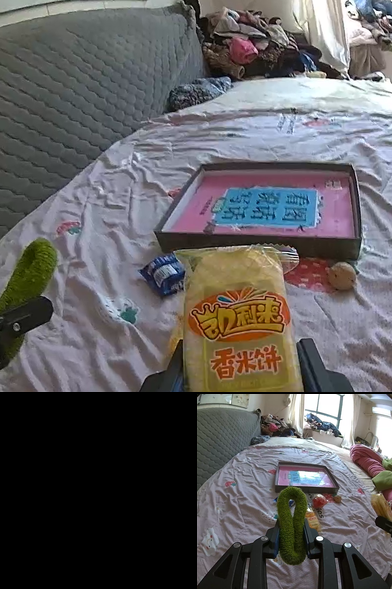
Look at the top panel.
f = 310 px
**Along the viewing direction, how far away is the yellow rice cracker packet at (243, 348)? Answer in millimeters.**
89

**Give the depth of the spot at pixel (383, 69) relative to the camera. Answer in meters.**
2.215

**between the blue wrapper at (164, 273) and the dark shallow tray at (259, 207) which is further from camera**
dark shallow tray

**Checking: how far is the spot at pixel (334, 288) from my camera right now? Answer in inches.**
12.8

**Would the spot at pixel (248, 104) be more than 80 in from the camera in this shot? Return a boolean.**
false

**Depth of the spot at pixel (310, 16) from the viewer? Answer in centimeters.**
213.8

